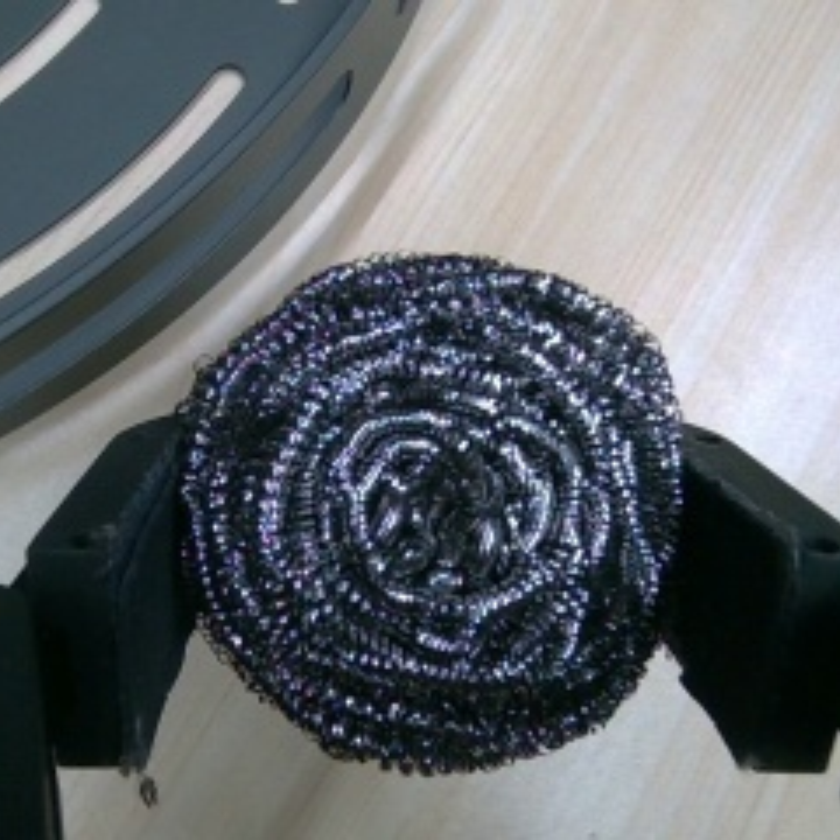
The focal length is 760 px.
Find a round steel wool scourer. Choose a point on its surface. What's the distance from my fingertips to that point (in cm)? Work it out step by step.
Where the fingertips would meet: at (411, 470), depth ~ 11.4 cm
Round steel wool scourer: at (432, 470), depth ~ 8.1 cm
Forward = object depth - fingertip depth = 8.1 - 11.4 = -3.3 cm
Right of the fingertips ~ -0.1 cm
Down from the fingertips ~ -0.2 cm
Distance = sqrt(forward**2 + right**2 + down**2) = sqrt((-3.3)**2 + (-0.1)**2 + (-0.2)**2) = 3.3 cm
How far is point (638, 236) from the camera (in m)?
0.177
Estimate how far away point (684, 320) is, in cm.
17.4
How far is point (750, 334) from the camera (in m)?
0.174
